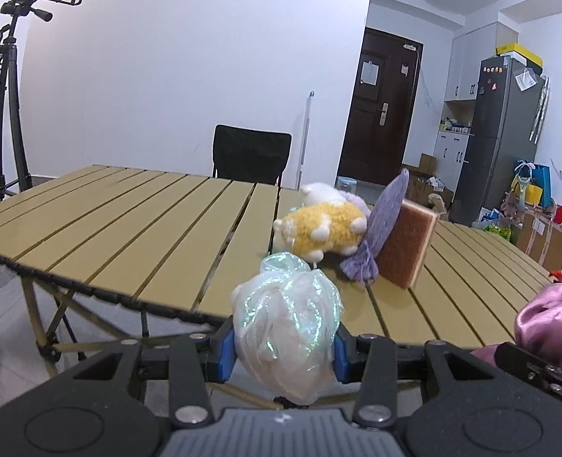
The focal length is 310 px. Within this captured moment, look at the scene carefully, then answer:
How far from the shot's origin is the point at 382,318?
0.299 metres

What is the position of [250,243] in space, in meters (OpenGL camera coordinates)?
(-0.042, -0.020, -0.430)

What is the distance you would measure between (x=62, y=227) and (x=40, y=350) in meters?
0.208

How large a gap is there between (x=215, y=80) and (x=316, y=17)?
0.742 m

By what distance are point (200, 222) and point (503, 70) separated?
3041 mm

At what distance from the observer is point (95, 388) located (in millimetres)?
59

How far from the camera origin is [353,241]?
0.352 meters

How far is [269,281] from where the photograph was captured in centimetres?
13.5

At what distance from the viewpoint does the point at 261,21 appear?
1.624 m

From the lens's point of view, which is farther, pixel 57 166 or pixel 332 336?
pixel 57 166

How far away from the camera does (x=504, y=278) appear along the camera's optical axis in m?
0.460

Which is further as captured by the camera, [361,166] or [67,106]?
[361,166]

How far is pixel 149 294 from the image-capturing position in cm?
27.3

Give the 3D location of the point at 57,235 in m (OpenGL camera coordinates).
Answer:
(-0.303, -0.005, -0.348)

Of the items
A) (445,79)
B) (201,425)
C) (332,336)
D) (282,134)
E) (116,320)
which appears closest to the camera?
(201,425)

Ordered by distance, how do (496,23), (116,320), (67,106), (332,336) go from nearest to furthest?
(332,336) < (116,320) < (67,106) < (496,23)

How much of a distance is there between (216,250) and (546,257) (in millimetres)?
2082

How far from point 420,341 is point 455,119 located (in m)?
4.404

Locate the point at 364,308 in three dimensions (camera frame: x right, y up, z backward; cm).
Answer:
(8.8, -8.3, -31.3)

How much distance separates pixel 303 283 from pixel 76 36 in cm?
255.6

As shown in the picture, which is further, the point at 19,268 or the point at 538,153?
the point at 538,153

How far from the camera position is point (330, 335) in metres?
0.121

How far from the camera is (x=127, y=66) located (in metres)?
1.711
